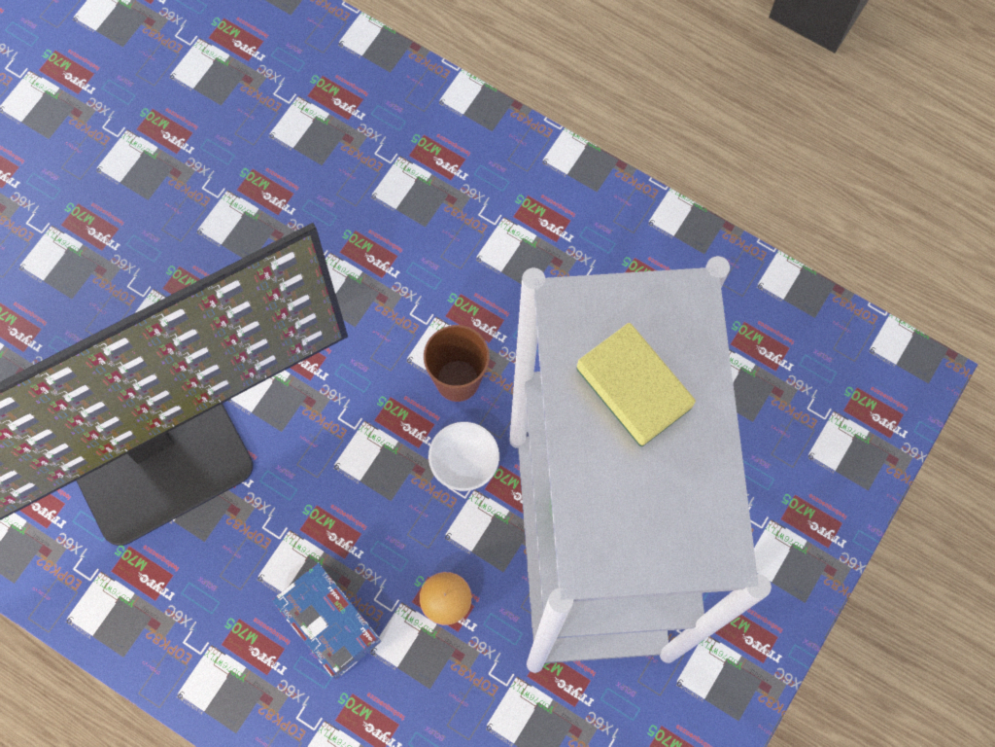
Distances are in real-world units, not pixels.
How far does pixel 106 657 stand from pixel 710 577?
0.930 meters

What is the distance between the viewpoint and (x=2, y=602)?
1.820 m

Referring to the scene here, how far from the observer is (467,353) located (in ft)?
6.199

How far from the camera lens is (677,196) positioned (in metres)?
2.001

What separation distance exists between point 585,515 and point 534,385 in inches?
14.56

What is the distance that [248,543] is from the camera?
6.059ft

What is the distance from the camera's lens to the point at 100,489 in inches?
73.06

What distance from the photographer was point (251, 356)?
5.601 ft

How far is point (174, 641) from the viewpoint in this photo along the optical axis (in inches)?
71.18

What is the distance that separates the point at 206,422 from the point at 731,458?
0.880m

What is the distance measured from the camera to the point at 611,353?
49.28 inches

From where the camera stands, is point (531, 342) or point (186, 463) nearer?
point (531, 342)

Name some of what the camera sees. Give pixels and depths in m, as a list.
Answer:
- bowl [463, 456]: 1.880 m
- box [326, 621]: 1.756 m

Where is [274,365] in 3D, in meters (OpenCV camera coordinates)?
(-0.288, -0.011, 1.777)

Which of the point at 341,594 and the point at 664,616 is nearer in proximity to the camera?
the point at 664,616

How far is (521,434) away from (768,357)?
38.0 centimetres

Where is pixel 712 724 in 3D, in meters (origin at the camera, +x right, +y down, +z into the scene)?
(0.279, 0.454, 1.784)
